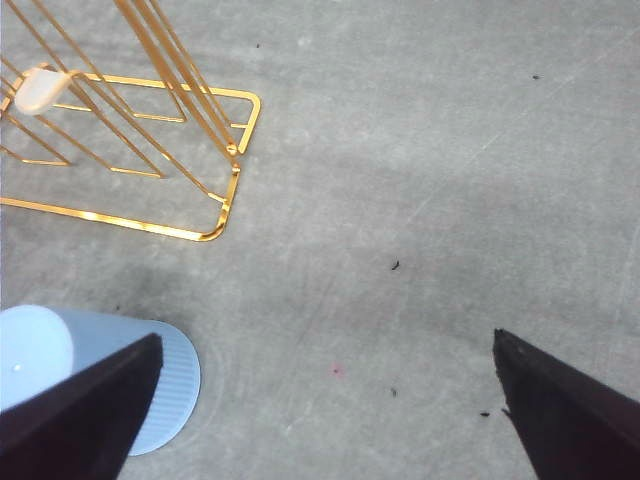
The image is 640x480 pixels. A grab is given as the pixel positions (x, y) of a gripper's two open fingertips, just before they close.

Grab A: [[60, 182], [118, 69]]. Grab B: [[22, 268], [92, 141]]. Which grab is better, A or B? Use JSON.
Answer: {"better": "A", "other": "finger_hits_object"}

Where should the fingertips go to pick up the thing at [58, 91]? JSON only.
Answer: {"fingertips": [[20, 127], [154, 102]]}

